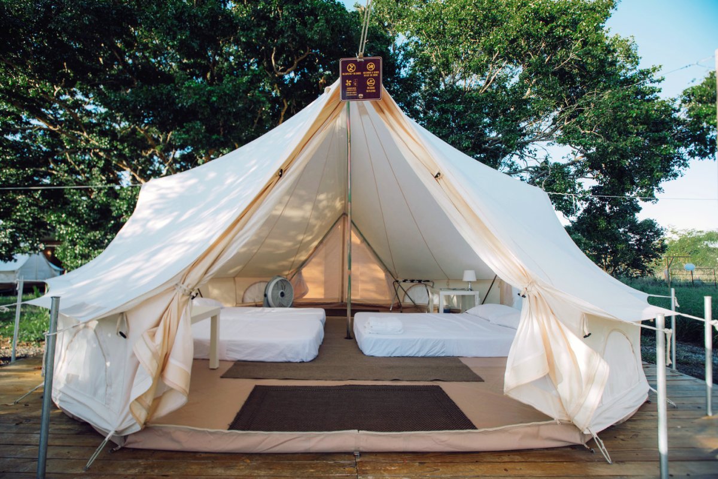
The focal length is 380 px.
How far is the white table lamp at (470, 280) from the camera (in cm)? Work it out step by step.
Edges: (469, 269), (469, 291)
Physical size ≈ 33.5 cm
Size in the image = 291 − 269 = 22 px
Depth = focal length × physical size ÷ size in the image = 380 × 33.5 ÷ 22 = 578.6 cm
